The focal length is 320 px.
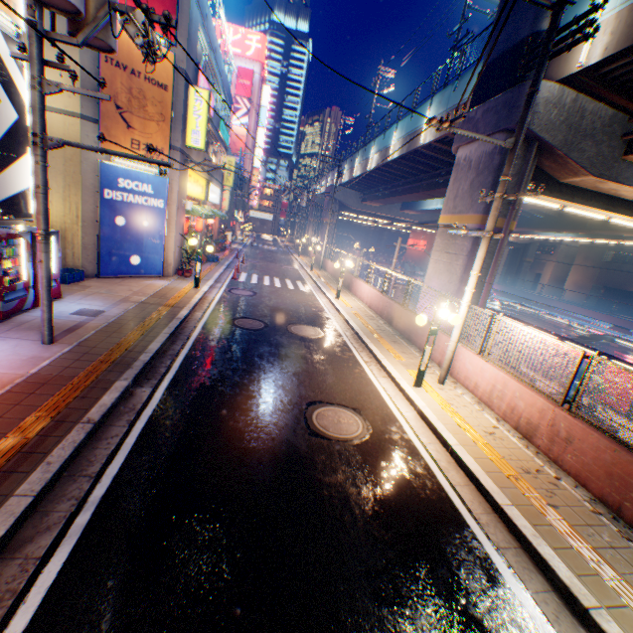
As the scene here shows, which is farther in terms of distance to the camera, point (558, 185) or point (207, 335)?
point (558, 185)

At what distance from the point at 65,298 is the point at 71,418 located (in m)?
6.85

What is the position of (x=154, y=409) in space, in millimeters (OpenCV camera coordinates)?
(-2985, 1726, 5861)

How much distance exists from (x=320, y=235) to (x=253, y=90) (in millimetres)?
32442

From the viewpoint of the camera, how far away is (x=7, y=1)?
7.43m

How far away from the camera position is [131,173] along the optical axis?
41.5 feet

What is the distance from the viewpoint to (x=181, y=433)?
17.7ft

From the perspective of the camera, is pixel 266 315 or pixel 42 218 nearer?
pixel 42 218

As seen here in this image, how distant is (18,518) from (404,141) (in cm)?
2436

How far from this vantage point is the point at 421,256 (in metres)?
50.5

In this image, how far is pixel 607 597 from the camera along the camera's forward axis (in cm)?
373

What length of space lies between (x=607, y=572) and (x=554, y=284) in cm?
6582

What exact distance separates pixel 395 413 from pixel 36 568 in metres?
6.21

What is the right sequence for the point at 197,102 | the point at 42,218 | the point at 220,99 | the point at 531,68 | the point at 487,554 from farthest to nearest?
1. the point at 220,99
2. the point at 197,102
3. the point at 531,68
4. the point at 42,218
5. the point at 487,554

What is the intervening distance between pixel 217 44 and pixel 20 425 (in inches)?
867

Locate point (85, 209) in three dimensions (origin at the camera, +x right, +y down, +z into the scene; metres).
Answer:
(-8.69, -4.04, 11.99)

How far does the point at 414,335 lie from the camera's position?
1194cm

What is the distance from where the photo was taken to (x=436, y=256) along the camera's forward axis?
14260mm

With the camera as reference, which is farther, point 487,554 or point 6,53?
point 6,53

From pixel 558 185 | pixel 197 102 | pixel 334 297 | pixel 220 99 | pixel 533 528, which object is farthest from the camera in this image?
pixel 220 99

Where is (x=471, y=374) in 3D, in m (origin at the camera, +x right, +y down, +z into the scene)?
(4.24, 1.58, 8.69)

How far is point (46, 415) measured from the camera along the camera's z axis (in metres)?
4.90

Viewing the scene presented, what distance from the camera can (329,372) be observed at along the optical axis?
885 centimetres
